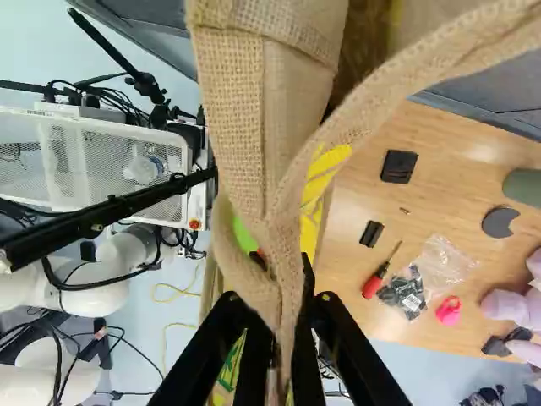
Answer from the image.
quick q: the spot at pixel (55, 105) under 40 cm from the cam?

No.

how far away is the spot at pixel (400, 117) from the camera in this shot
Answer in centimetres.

39.3 cm.

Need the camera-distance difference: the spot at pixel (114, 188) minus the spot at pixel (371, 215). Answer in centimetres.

9.9 cm.

